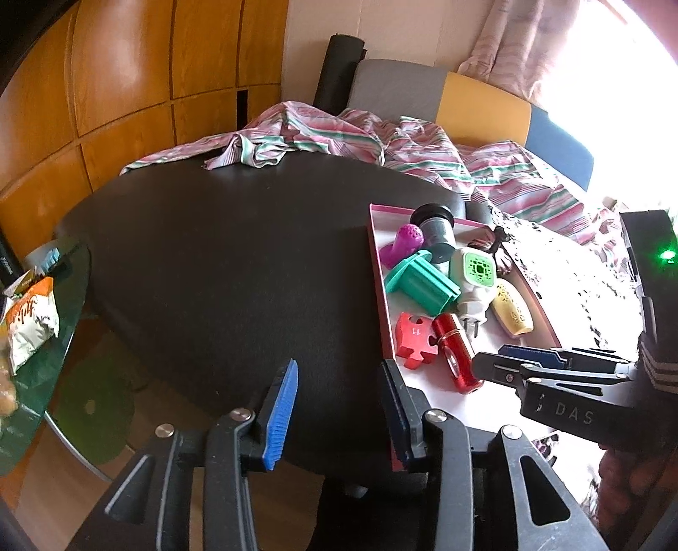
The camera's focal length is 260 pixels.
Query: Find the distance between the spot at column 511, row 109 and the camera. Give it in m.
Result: 0.650 metres
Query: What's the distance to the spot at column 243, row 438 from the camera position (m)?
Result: 0.070 metres
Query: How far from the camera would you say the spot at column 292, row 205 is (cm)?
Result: 37.4 centimetres
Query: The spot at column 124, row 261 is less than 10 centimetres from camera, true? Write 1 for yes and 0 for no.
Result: 0
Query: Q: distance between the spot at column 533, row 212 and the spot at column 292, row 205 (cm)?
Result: 68.1 centimetres
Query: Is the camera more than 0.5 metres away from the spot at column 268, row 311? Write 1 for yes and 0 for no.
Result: 0
